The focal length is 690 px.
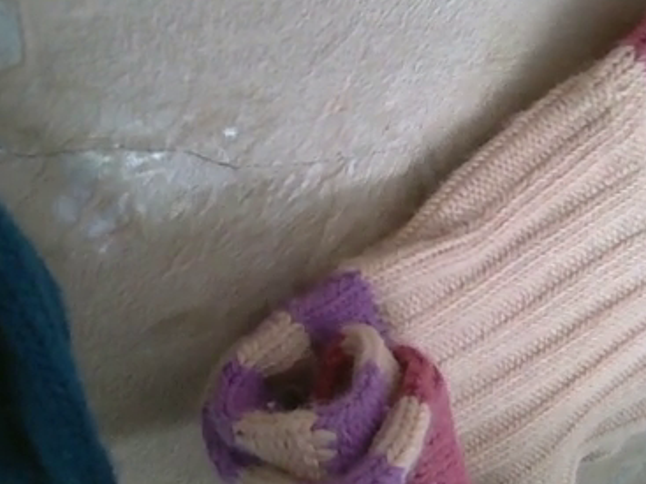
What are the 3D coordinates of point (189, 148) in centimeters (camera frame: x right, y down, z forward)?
(-1.6, -1.1, 8.1)

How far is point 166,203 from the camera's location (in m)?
0.08

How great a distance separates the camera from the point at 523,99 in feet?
0.35

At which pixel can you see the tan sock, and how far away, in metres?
(590, 254), 0.110 metres

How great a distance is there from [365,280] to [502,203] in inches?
0.97

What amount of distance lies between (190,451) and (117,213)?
0.04 meters

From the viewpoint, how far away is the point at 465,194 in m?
0.10

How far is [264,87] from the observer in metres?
0.08

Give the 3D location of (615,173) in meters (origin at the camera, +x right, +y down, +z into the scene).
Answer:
(0.045, -0.010, 0.106)

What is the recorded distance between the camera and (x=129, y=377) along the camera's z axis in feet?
0.30

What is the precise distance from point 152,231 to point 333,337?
2.6 cm

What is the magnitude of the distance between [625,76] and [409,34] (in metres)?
0.03

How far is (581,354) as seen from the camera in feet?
0.39

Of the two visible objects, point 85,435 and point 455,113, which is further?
point 455,113

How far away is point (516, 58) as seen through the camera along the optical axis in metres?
0.10

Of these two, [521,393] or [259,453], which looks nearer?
[259,453]

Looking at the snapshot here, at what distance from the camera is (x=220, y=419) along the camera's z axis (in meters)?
0.08

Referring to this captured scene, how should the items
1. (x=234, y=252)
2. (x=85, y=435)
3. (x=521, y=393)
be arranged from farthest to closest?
(x=521, y=393)
(x=234, y=252)
(x=85, y=435)
